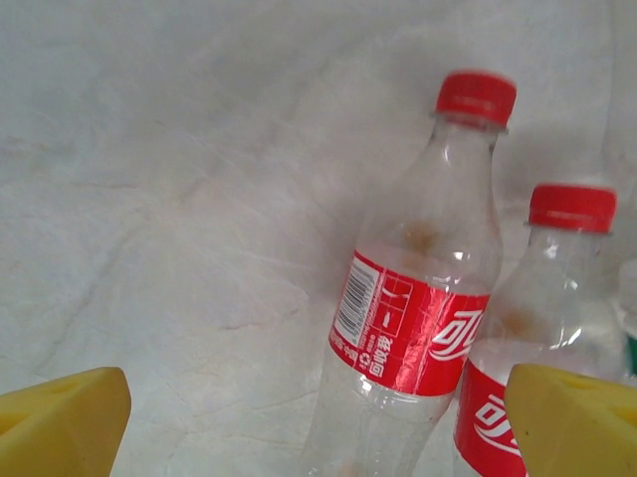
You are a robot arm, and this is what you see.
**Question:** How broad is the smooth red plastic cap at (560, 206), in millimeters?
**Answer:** 17 millimeters

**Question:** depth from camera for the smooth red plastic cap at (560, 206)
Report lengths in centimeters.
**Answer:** 15.3 centimeters

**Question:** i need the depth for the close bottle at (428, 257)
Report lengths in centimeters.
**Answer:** 15.5 centimeters

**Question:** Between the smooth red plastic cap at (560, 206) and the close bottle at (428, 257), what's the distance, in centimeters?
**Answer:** 5.6 centimeters

